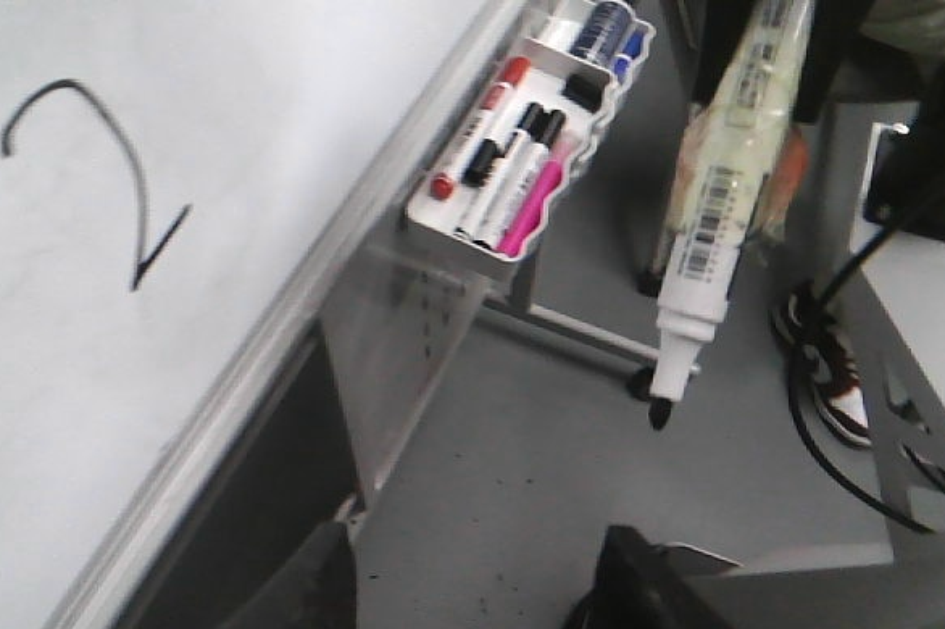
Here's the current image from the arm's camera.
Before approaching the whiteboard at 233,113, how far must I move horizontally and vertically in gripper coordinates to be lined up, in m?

left: 0.089, up: 0.051

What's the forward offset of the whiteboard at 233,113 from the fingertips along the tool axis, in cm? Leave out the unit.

21.6

